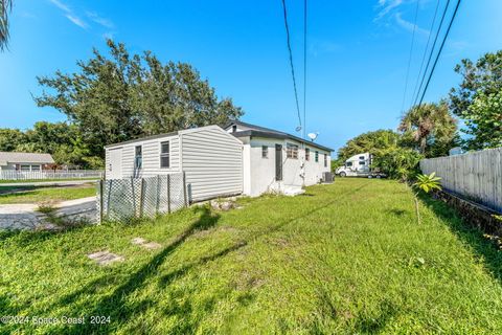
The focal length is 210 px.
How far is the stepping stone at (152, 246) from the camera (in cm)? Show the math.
Endpoints: (141, 246), (161, 245)
True size: about 38.1 cm
Size in pixels = sqrt((161 - 141)^2 + (246 - 245)^2) = 20 px
Depth = focal length * true size / size in pixels = 210 * 38.1 / 20 = 400.1 cm
